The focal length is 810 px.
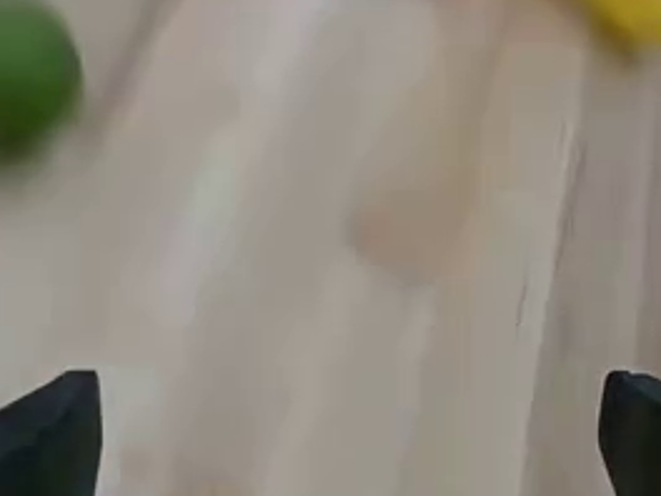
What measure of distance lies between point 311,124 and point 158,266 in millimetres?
85

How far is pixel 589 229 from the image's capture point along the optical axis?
0.35m

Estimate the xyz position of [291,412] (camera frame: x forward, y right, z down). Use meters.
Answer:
(0.253, -0.013, 0.051)

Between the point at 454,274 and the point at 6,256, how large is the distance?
15.8 centimetres

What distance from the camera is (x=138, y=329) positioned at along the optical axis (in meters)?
0.24

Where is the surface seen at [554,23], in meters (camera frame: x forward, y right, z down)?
(0.391, 0.105, -0.106)

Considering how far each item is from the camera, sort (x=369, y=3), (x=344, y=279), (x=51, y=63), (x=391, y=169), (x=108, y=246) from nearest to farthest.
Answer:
1. (x=51, y=63)
2. (x=108, y=246)
3. (x=344, y=279)
4. (x=391, y=169)
5. (x=369, y=3)

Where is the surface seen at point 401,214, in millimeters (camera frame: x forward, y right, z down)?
(304, 26, -12)

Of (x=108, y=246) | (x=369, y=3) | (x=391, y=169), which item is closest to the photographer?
(x=108, y=246)

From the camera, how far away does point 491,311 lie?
0.30 meters

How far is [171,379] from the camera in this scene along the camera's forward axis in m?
0.24

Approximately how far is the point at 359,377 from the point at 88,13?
0.15 meters

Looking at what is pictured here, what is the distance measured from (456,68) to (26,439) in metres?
0.29

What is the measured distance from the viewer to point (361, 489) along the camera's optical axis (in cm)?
25.4

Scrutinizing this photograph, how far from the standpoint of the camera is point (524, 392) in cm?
29.8

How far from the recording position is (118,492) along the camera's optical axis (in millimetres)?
220

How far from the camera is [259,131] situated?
28.9 centimetres

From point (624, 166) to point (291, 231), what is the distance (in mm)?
176

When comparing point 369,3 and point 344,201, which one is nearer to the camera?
point 344,201

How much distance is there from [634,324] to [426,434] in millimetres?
116

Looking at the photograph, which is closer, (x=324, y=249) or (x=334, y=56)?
(x=324, y=249)

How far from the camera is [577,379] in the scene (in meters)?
0.31

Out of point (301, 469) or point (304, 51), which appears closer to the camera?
point (301, 469)
